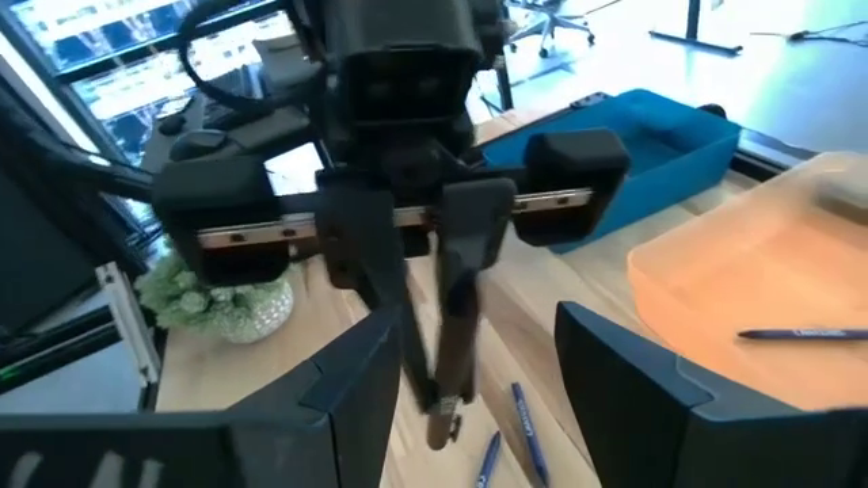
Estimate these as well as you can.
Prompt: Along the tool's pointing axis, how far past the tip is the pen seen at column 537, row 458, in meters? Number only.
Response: 0.16

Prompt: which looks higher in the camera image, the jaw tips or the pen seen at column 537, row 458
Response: The jaw tips

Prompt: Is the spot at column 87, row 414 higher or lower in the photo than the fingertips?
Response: Lower

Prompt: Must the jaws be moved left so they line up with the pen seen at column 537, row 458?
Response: No

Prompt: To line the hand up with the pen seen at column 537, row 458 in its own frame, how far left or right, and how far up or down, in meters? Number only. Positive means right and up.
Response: [0.06, -0.21]

